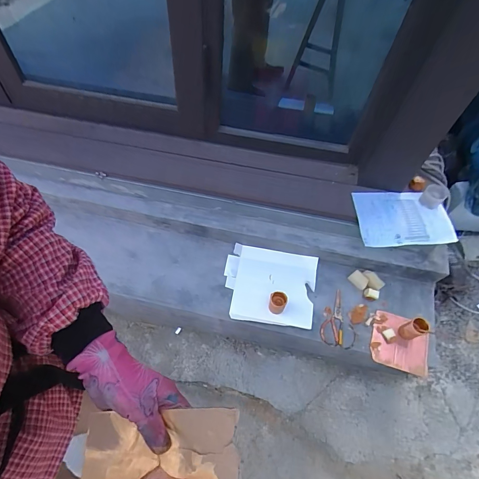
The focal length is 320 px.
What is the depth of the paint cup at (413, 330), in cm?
101.4
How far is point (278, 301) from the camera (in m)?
1.039
